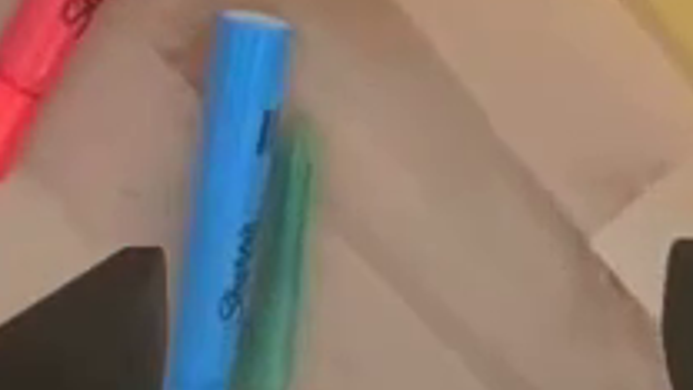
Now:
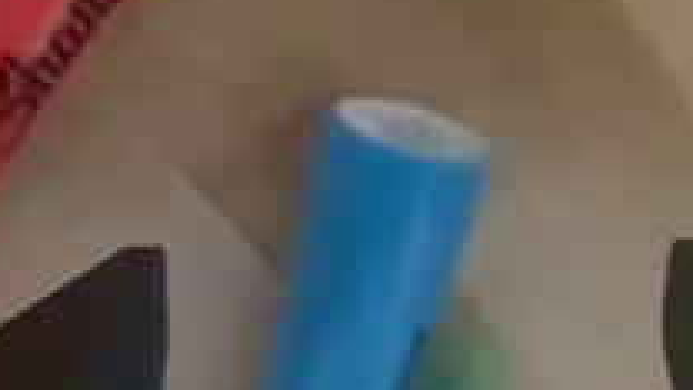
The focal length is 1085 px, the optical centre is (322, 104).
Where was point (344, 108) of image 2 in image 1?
[228, 13]
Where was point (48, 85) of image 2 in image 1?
[95, 4]
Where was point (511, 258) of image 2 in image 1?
[320, 88]
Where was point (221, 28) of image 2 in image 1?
out of view
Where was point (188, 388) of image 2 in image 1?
[167, 162]
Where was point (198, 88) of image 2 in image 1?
[162, 10]
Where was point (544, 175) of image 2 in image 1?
[331, 45]
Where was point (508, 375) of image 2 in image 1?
[326, 150]
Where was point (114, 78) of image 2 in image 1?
[123, 7]
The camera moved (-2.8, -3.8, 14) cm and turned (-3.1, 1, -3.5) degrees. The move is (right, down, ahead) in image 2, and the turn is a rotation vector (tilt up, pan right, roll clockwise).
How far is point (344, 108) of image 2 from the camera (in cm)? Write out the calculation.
Same point in image 1: (228, 13)
Lens distortion: small
Without the rotation = (228, 13) rotated by (3.1, -1, 3.5) degrees = (216, -53)
Parallax in y = -53 - 108 = -161 px
Pixels from centre = -53 - 104 = -157 px
Depth = (focal length * move down - pixels from centre * move ahead) / parallax = (1085 * (-3.8) - (-157) * 14) / (-161) = (-4123 - (-2198)) / (-161) = -1925 / (-161) = 12.0 cm
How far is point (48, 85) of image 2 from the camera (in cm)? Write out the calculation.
Same point in image 1: (95, 4)
Lens distortion: small
Without the rotation = (95, 4) rotated by (3.1, -1, 3.5) degrees = (82, -70)
Parallax in y = -70 - 85 = -155 px
Pixels from centre = -70 - 104 = -174 px
Depth = (focal length * move down - pixels from centre * move ahead) / parallax = (1085 * (-3.8) - (-174) * 14) / (-155) = (-4123 - (-2436)) / (-155) = -1687 / (-155) = 10.9 cm
